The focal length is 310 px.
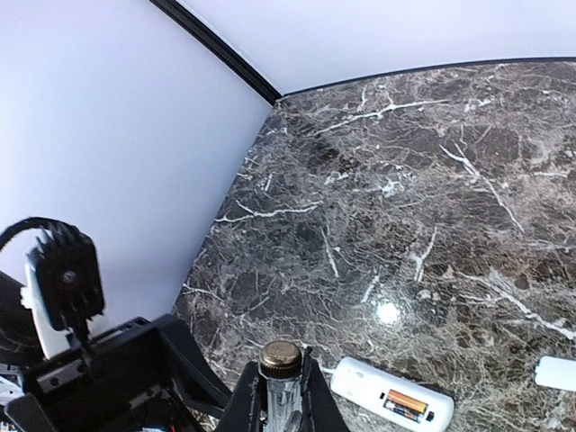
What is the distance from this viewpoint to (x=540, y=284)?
0.22 metres

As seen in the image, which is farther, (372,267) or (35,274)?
(372,267)

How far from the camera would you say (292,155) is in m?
0.59

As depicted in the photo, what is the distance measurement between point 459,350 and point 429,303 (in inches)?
2.49

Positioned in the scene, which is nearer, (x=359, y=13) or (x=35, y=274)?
(x=35, y=274)

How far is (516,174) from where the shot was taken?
286 mm

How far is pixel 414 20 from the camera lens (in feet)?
1.30

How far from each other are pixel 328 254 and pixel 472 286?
0.669ft

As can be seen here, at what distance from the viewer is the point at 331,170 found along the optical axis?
0.50 metres

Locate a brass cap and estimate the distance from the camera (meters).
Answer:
(281, 357), 0.084 meters

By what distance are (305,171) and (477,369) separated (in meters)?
0.42

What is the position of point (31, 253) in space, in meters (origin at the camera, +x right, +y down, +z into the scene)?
(-0.118, 0.017, 0.113)

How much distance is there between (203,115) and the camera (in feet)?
2.26

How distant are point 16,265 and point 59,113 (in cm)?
30.8

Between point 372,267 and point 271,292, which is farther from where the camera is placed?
point 271,292

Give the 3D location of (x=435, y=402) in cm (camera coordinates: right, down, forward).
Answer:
(14.8, 17.7, 23.1)

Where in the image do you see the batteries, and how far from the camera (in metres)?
(406, 402), 0.247 metres

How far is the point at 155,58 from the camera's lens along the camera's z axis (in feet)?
1.95

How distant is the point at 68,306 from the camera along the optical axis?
13.2cm
